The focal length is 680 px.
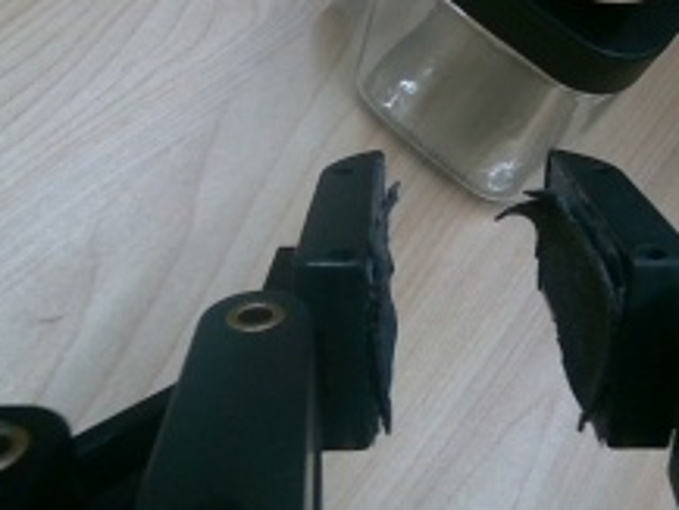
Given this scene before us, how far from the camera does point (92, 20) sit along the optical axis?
22.4 centimetres

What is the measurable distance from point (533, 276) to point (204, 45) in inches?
5.18

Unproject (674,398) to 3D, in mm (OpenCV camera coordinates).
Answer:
(41, 18, 80)

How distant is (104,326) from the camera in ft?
0.624

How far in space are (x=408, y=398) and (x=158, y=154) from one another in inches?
4.09

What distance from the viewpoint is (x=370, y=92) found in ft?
0.711

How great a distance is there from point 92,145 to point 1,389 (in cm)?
7.2

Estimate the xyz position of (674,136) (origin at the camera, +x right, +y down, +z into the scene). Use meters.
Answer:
(0.128, -0.045, 0.245)

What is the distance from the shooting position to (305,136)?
0.220 meters

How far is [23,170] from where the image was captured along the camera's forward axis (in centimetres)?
20.2

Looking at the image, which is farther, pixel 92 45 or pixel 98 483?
pixel 92 45

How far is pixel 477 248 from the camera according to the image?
215 mm

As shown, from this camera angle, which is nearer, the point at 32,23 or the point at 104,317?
the point at 104,317

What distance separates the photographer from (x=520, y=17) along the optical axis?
0.481 ft

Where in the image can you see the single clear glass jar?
(464, 104)

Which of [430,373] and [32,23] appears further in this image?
[32,23]

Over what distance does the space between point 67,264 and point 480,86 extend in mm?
123

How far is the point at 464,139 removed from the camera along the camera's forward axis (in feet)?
0.657
